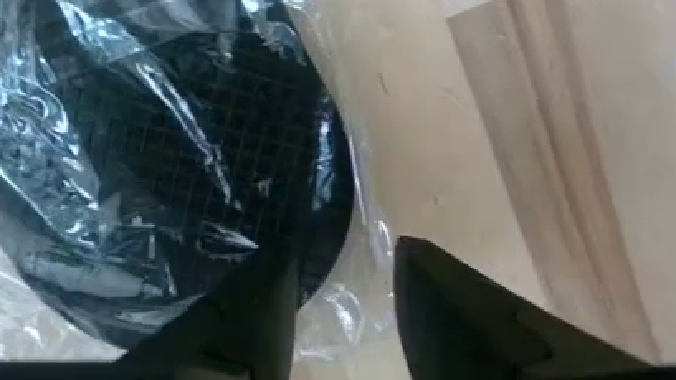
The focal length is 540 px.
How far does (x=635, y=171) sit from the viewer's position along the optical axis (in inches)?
4.40

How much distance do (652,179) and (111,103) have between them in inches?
4.24

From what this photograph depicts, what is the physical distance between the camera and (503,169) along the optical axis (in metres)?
0.111

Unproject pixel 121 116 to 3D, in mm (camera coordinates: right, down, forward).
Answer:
(-42, -14, 99)

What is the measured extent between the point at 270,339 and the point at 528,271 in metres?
0.066

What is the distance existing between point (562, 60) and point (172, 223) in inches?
3.23

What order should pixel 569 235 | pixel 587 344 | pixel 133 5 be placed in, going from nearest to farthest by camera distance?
pixel 587 344, pixel 133 5, pixel 569 235

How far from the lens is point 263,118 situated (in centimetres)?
10.0

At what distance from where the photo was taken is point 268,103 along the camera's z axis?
0.100m

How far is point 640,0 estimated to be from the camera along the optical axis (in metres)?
0.103

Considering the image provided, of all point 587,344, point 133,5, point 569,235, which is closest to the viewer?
point 587,344

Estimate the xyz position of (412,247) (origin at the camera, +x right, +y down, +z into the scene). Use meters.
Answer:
(0.013, 0.010, 0.101)

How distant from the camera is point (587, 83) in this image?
4.20 inches

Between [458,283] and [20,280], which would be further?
[20,280]

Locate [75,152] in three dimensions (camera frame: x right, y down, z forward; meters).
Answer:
(-0.051, -0.007, 0.101)

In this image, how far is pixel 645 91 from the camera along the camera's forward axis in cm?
10.8

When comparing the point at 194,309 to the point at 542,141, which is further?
the point at 542,141

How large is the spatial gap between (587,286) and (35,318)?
12.0cm

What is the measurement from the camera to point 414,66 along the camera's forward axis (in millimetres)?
105

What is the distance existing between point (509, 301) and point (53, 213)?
0.086 m

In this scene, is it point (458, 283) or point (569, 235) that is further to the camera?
point (569, 235)

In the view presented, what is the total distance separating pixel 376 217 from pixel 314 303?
0.076ft

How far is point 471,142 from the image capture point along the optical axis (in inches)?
4.30
